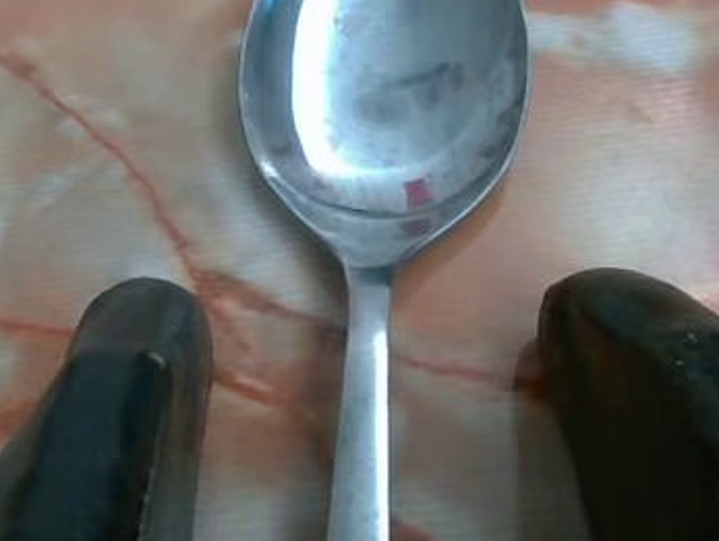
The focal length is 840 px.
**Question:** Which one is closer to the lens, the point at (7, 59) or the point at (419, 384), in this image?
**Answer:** the point at (419, 384)

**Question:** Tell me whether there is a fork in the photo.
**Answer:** No, there is no fork in view.

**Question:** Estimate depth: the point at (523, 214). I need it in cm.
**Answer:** 12.1 cm

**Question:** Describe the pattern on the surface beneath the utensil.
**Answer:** It has a marble-like pattern with reddish-brown veins and pale patches.

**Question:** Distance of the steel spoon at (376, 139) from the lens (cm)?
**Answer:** 12.1 cm

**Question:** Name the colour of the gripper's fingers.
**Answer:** Black or dark grey

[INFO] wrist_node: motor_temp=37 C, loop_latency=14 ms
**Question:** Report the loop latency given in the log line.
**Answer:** The loop latency is 14 ms.

